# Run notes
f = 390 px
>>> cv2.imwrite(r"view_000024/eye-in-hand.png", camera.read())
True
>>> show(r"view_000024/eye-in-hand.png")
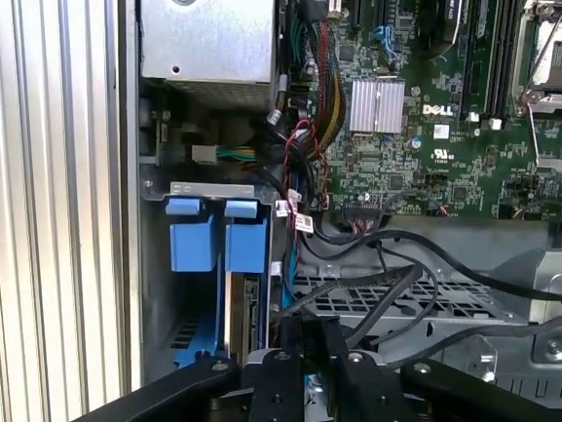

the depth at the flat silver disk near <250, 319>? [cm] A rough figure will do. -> 22 cm
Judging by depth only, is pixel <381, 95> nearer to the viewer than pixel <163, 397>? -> Nope
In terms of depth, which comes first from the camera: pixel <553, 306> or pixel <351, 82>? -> Pixel <553, 306>
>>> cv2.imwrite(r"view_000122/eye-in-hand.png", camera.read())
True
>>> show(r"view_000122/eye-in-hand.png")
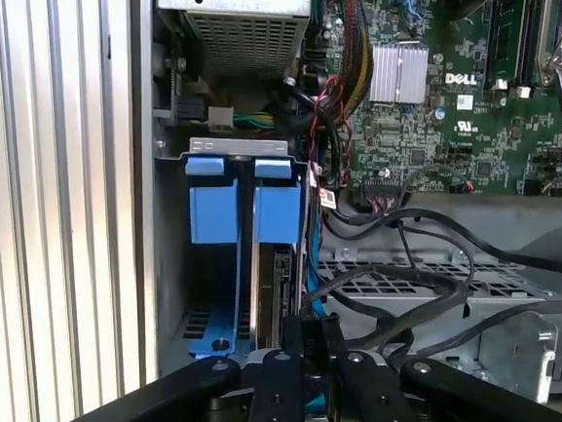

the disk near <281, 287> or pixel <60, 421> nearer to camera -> The disk near <281, 287>
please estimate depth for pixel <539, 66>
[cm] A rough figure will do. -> 31 cm
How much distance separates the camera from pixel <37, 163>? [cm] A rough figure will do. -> 32 cm
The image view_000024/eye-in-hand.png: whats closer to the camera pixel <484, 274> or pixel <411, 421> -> Pixel <411, 421>
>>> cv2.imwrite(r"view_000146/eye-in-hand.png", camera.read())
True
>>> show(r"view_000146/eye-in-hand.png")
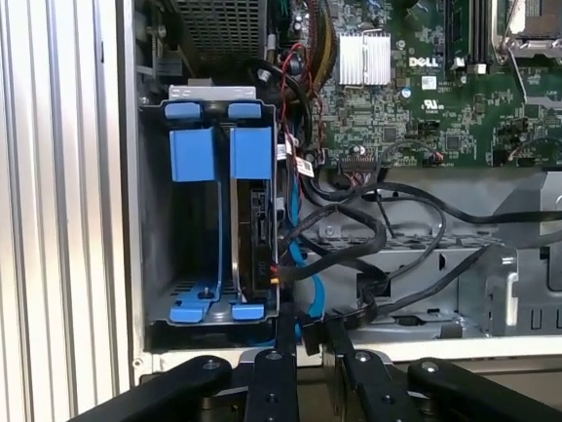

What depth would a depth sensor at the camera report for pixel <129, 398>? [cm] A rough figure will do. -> 9 cm
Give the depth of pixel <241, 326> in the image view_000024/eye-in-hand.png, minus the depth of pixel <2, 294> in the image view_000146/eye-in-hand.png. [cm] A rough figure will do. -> -12 cm
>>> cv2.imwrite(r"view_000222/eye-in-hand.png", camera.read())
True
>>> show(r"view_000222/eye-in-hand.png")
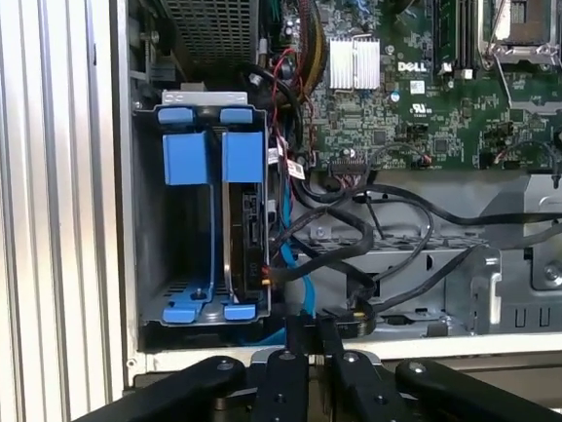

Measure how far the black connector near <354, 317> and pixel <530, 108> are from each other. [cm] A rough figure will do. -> 27 cm
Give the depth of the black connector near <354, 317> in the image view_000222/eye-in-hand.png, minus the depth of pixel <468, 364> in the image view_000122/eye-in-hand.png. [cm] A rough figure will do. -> -9 cm
